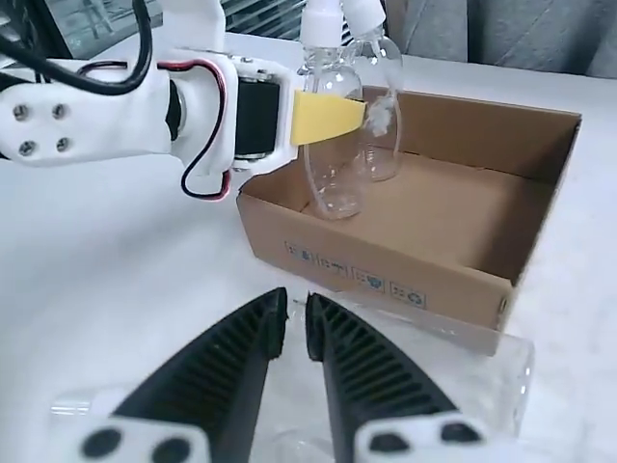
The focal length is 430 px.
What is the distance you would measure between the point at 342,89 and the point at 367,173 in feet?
0.28

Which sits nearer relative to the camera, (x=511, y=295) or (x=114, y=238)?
(x=511, y=295)

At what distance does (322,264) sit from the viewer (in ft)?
0.74

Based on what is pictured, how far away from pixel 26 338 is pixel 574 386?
0.946 ft

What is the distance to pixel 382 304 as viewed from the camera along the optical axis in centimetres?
21.8

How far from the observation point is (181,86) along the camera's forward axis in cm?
16.6

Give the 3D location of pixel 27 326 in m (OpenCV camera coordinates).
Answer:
(-0.172, 0.056, 0.258)

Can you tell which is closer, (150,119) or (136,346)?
(150,119)

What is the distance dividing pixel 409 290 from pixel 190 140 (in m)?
0.12

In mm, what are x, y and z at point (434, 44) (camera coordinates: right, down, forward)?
(125, -202, 471)

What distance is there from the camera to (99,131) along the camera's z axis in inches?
5.35

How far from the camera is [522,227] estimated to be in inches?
10.32

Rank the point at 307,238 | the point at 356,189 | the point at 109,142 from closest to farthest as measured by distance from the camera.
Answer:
the point at 109,142 → the point at 307,238 → the point at 356,189

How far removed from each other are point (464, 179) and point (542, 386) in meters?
0.15

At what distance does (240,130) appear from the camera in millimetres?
176

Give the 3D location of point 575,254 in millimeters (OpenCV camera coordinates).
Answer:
(143, 12, 244)

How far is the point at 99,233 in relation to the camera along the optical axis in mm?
312

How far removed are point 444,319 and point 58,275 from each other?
244 mm

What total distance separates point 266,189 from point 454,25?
0.31 metres

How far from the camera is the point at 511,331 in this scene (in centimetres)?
21.6

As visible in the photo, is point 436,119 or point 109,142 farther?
point 436,119

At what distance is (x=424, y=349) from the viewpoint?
0.687 ft

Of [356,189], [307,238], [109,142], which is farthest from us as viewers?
[356,189]
